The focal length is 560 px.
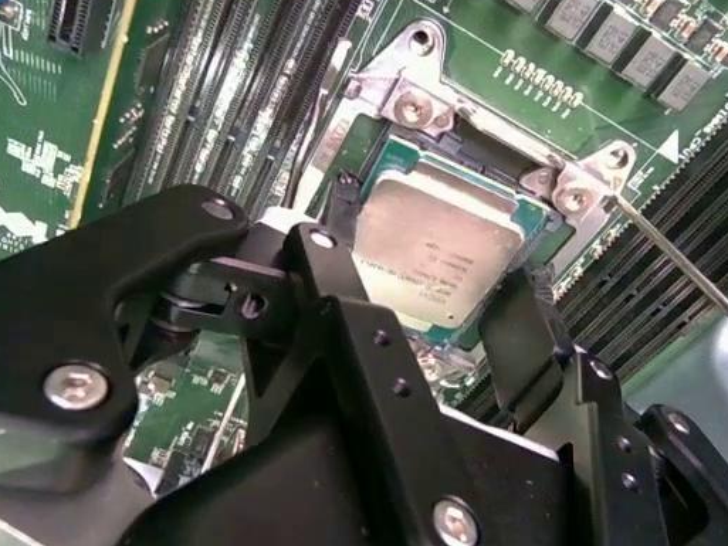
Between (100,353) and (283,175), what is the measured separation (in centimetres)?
8.3

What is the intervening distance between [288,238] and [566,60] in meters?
0.073

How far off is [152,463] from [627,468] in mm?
189

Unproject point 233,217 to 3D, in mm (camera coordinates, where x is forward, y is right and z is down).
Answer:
(108, -25, -11)

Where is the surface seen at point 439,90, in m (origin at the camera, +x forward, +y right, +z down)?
(0.127, 0.017, -0.042)

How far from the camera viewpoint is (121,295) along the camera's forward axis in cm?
8.0

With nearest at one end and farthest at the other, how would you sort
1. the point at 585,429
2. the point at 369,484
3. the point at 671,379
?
the point at 369,484 → the point at 585,429 → the point at 671,379

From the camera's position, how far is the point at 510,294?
0.148 metres

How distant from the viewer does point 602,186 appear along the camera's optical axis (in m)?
0.136

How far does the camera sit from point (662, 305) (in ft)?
0.522

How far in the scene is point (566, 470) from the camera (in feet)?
0.299

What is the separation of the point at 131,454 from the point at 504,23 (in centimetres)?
20.1

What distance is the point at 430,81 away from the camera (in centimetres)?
12.6

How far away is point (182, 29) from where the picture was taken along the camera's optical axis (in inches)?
4.86

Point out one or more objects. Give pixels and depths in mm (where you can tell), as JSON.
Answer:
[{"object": "cpu", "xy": [440, 238], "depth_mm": 143}, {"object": "thin metal locking lever", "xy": [721, 307]}]

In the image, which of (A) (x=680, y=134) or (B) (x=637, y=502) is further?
(A) (x=680, y=134)

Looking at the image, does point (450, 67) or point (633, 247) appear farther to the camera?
point (633, 247)

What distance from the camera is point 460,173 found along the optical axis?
13.5cm
